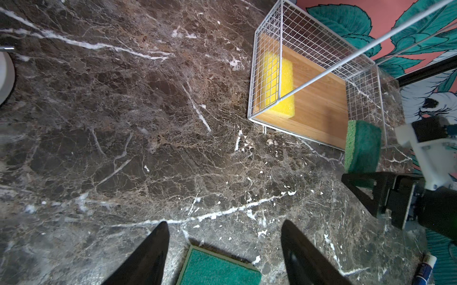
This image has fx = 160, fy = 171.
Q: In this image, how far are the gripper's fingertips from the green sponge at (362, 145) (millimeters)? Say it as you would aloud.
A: three hundred twenty-three millimetres
